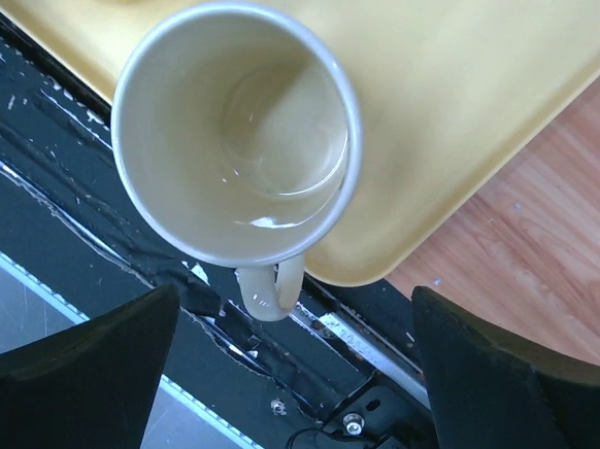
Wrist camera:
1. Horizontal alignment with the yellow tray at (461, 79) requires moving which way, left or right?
right
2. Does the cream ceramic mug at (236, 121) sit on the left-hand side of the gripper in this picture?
yes
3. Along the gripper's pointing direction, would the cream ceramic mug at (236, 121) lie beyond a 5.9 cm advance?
yes
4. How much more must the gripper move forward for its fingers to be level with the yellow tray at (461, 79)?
~10.4 cm
